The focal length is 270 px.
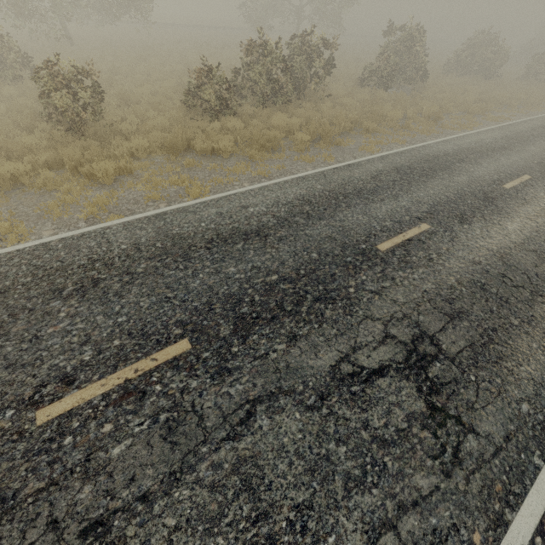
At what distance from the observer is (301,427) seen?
316cm

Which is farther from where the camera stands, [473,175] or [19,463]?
[473,175]

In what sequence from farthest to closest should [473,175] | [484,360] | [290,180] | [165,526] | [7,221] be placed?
[473,175]
[290,180]
[7,221]
[484,360]
[165,526]

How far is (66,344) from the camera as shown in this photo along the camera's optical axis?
3646 millimetres

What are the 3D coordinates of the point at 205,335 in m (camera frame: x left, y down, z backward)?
(0.95, 0.90, -3.88)

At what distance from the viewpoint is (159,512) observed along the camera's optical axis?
255cm

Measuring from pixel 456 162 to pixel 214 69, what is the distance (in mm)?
9234

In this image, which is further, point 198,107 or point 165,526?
point 198,107

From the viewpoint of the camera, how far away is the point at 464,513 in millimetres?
2773

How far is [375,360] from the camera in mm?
3828

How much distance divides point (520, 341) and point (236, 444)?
457 cm

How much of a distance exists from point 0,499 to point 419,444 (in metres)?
4.26

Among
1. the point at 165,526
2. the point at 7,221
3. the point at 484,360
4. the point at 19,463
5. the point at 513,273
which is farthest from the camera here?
the point at 7,221

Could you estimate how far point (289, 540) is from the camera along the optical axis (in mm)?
2506

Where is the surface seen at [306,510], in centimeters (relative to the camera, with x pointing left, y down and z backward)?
(-34, 232, -266)

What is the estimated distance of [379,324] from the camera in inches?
168

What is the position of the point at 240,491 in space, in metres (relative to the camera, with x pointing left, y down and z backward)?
(0.32, 2.18, -2.71)

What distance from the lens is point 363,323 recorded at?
4258 mm

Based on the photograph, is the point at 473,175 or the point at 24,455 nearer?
the point at 24,455

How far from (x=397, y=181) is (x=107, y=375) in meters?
8.35
